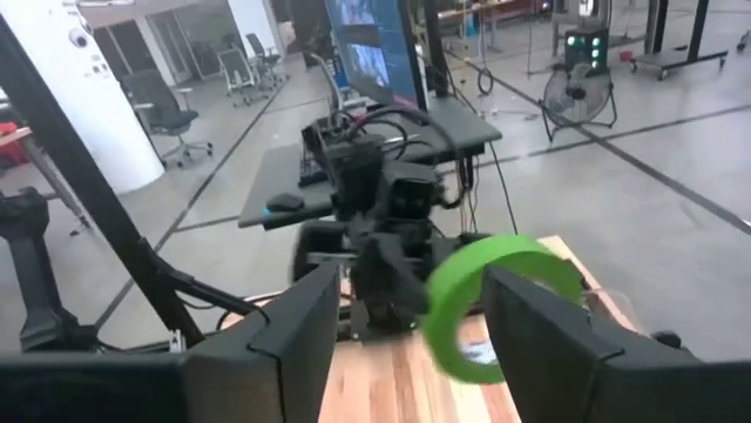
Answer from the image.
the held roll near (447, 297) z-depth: 0.25 meters
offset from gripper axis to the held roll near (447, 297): right by 0.04 meters, down by 0.08 meters
